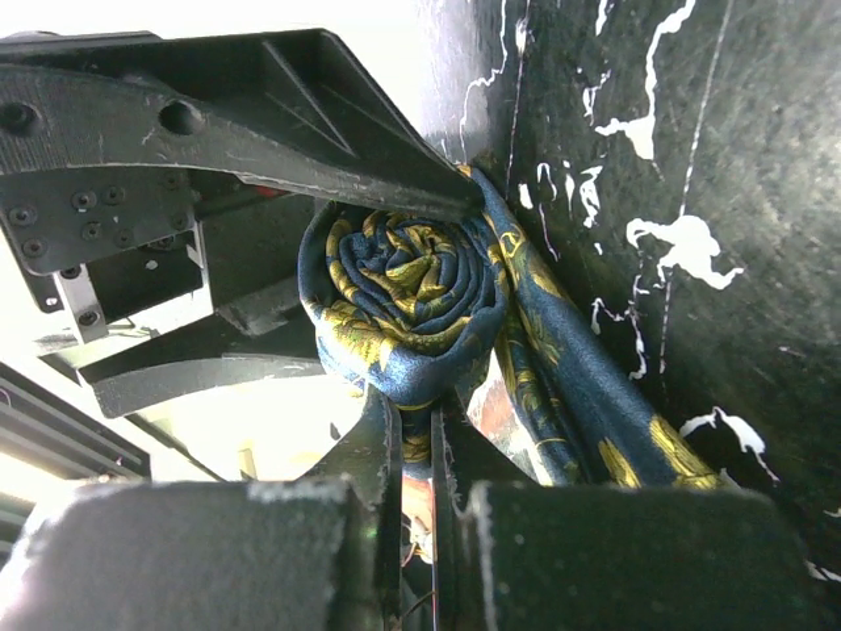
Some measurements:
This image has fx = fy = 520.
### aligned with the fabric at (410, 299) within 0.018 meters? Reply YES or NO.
NO

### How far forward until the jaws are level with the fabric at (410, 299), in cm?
0.7 centimeters or so.

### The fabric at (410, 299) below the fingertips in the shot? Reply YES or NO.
NO.

